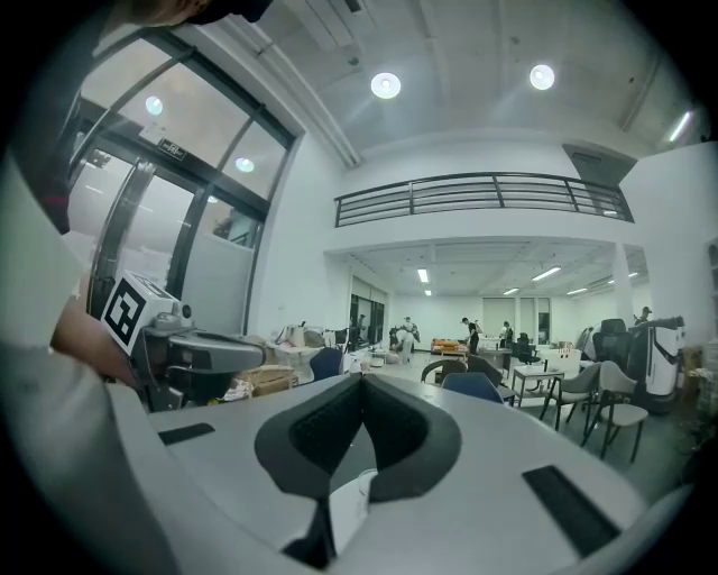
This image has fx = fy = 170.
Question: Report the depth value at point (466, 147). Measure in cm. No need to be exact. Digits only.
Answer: 283

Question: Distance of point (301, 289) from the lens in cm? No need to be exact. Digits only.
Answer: 298

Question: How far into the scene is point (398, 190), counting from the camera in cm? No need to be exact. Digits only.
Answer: 327

